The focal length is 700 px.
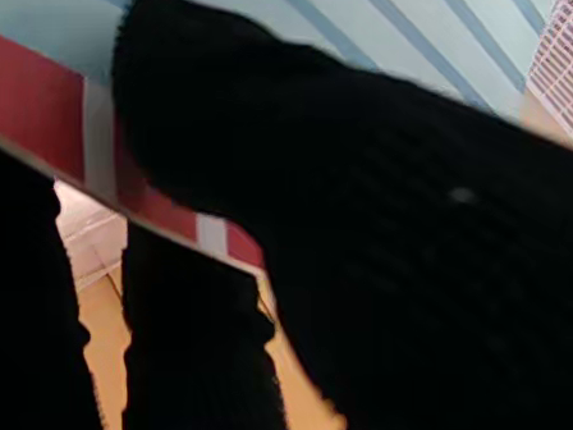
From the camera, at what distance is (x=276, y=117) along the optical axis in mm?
76

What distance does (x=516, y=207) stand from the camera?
67 mm

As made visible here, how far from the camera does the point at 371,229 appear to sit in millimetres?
70

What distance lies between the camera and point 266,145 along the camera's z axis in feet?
0.249

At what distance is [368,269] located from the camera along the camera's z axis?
69 mm

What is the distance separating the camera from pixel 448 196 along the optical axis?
0.069 metres
